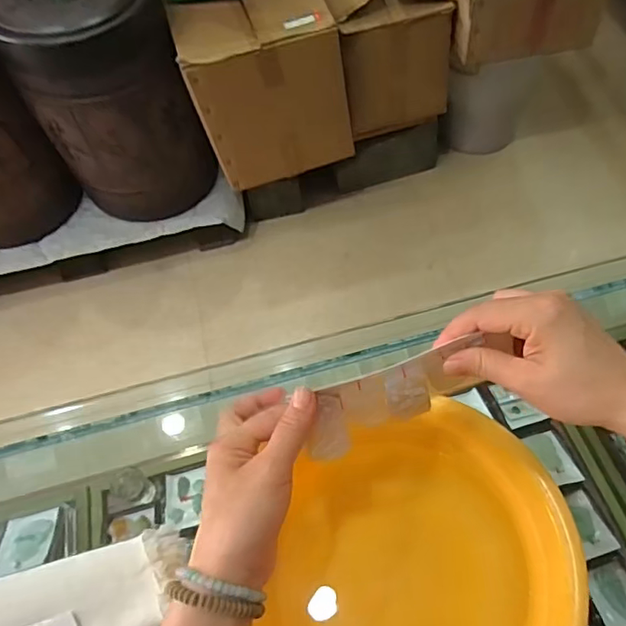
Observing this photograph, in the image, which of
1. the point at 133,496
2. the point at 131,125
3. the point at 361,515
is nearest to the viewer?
the point at 361,515

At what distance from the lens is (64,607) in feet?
1.407

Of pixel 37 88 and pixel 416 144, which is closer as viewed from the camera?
pixel 37 88

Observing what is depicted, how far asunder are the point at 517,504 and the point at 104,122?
1410 millimetres

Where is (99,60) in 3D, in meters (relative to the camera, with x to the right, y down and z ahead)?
(-0.462, -0.559, 1.411)

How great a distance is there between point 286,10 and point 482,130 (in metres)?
0.793

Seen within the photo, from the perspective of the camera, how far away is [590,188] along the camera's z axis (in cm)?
174.8

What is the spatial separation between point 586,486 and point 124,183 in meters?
1.439

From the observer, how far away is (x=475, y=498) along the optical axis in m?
0.440

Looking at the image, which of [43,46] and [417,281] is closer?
[43,46]

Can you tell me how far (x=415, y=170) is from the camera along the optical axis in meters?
1.944

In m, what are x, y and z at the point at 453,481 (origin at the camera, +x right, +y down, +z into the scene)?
(0.130, 0.155, 0.455)

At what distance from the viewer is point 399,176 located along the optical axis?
1942mm

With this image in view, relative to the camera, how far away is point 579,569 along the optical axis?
0.351 metres

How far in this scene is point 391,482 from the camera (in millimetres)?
476

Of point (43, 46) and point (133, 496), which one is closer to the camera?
point (133, 496)

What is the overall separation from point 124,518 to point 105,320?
1.238m

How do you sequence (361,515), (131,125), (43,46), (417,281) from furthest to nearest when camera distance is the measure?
(417,281), (131,125), (43,46), (361,515)

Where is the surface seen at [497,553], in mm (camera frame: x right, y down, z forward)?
(160, 207, 414)

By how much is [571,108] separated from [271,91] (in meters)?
1.192

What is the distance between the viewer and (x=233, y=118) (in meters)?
1.503

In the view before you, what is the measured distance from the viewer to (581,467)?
577 mm

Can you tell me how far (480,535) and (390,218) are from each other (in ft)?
4.917
